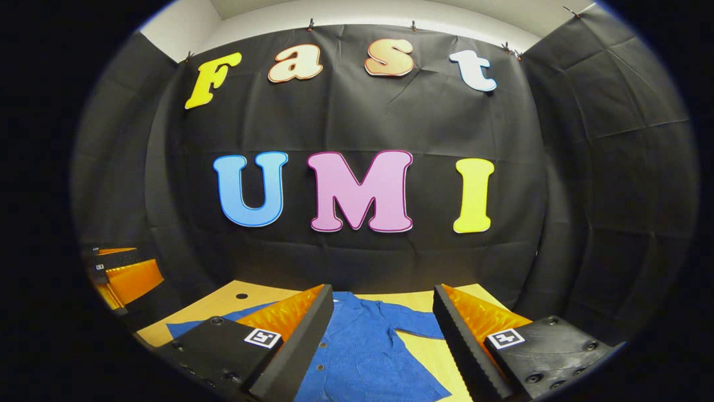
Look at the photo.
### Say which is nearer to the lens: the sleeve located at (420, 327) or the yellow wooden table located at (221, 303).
the sleeve

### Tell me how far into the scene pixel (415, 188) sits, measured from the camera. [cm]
about 71.8 cm

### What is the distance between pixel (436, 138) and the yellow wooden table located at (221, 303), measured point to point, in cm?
about 111.7 cm

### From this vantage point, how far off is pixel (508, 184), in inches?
about 27.7 in

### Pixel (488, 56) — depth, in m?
about 0.700 m

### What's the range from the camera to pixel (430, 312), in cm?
about 61.5 cm

